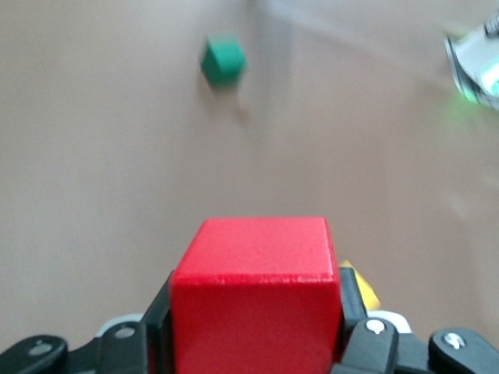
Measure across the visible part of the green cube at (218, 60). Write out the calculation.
True span: about 6.8 cm
Edge pixels: (201, 60), (245, 60)
Apparent span = 245 - 201 = 44 px
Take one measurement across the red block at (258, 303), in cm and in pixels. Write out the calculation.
True span: about 4.7 cm
Edge pixels: (172, 303), (340, 303)
Apparent span = 340 - 172 = 168 px
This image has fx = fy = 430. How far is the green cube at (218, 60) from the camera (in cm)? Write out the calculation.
Distance from the camera = focal length * true span / apparent span = 430 * 6.8 / 44 = 66.5 cm
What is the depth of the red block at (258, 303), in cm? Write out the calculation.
Distance from the camera = focal length * true span / apparent span = 430 * 4.7 / 168 = 12.0 cm
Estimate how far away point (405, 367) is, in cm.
10.4
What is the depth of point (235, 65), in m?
0.65
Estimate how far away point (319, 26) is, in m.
0.89
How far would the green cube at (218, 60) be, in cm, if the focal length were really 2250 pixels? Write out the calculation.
Distance from the camera = focal length * true span / apparent span = 2250 * 6.8 / 44 = 347.7 cm
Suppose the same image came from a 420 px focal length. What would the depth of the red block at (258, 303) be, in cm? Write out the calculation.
Distance from the camera = focal length * true span / apparent span = 420 * 4.7 / 168 = 11.8 cm
